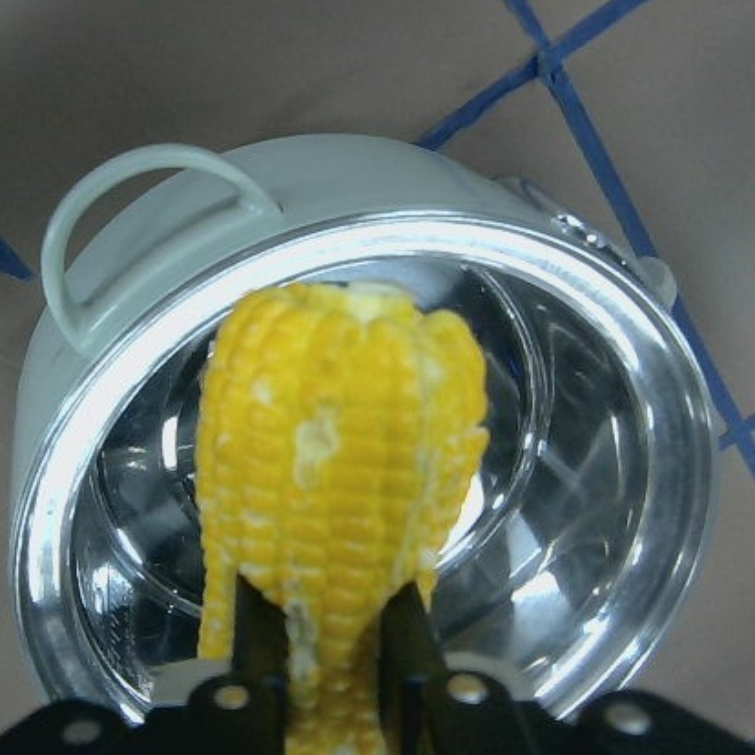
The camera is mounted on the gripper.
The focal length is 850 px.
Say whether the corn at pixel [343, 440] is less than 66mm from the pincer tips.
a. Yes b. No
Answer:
a
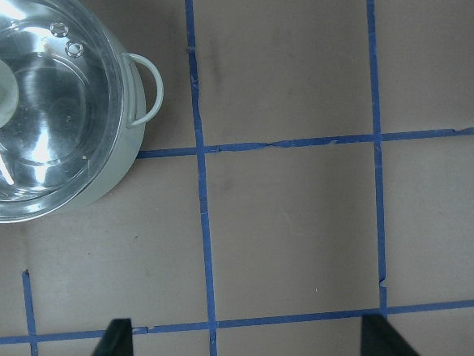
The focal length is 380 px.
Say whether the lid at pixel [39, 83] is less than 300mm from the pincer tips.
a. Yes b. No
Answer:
b
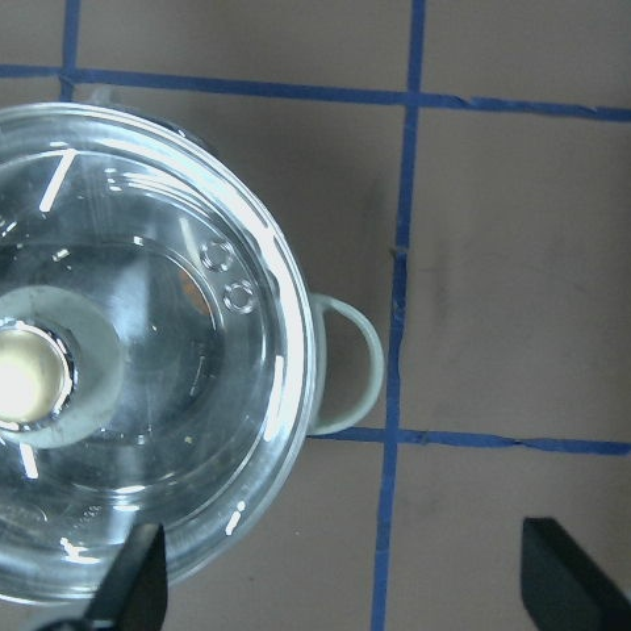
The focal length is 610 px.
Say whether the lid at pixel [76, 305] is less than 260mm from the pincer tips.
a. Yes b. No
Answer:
a
